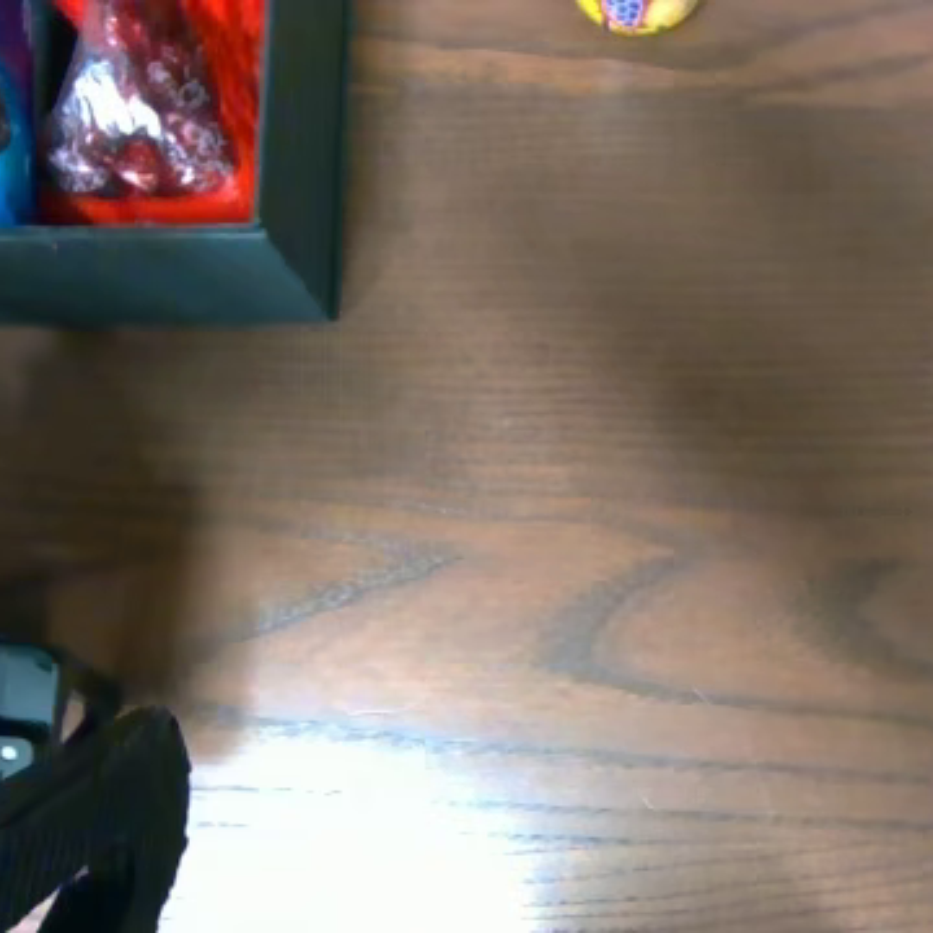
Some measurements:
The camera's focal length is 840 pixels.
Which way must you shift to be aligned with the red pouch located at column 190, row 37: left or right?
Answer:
Easy: left.
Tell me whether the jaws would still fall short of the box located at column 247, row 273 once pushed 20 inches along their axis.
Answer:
No.
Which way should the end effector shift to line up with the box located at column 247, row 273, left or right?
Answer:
I'd say left.
